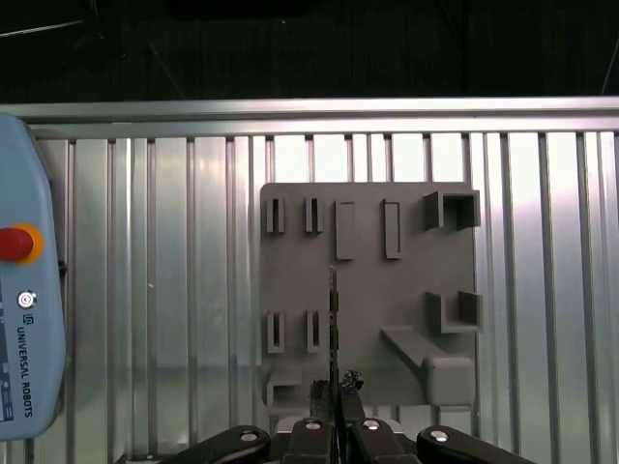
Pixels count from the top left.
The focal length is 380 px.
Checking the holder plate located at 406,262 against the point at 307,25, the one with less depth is the holder plate located at 406,262.
